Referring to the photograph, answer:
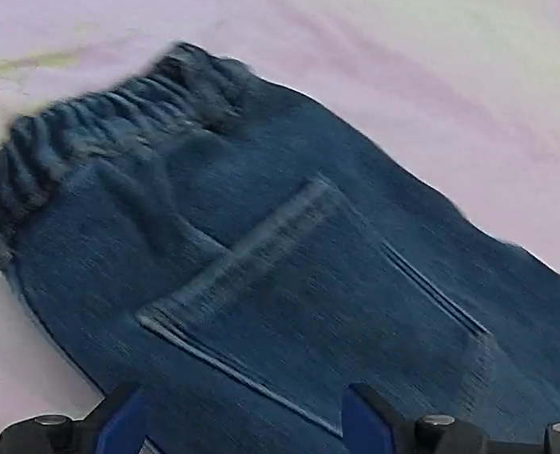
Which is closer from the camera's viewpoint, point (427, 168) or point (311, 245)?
point (311, 245)

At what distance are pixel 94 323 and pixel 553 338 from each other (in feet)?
0.769

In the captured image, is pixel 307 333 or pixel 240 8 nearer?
pixel 307 333

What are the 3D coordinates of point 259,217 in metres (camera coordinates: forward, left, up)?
(0.261, 0.009, 0.004)

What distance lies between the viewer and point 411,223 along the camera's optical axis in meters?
0.277

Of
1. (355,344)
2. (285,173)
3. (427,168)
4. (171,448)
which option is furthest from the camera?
(427,168)

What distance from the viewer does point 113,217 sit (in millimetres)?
240

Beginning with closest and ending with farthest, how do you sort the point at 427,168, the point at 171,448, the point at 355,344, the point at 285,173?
the point at 171,448 → the point at 355,344 → the point at 285,173 → the point at 427,168

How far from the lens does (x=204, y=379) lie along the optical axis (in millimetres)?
216

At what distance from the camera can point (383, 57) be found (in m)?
0.461

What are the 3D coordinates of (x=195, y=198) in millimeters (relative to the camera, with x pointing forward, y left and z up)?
(258, 37, 13)

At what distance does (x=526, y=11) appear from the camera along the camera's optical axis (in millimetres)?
621

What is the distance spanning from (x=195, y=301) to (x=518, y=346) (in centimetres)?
16.0

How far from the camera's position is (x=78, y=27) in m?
0.368

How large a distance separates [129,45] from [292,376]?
25.3 cm

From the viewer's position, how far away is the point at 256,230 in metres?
0.255

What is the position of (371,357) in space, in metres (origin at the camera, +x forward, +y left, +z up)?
(0.233, -0.037, -0.052)

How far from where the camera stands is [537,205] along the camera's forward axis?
1.340 ft

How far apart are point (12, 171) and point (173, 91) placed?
0.091 meters

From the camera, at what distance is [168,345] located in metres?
0.221

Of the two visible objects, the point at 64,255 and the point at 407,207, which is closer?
the point at 64,255

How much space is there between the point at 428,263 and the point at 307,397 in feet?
0.289

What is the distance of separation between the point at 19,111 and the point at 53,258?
0.399 feet
